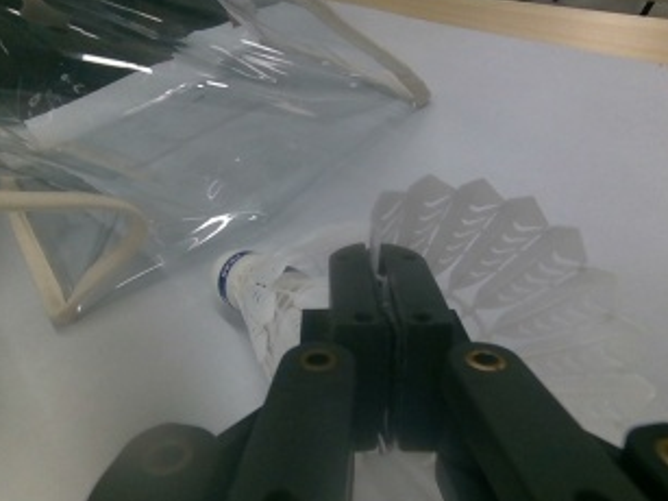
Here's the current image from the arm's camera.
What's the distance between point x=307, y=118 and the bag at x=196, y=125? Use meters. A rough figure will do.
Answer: 0.09
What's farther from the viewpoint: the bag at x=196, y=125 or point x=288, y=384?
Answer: bag at x=196, y=125
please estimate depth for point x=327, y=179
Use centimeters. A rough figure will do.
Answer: 27
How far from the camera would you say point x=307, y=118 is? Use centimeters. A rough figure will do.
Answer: 32
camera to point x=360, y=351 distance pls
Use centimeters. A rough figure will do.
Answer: 8
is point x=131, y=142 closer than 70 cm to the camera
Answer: yes
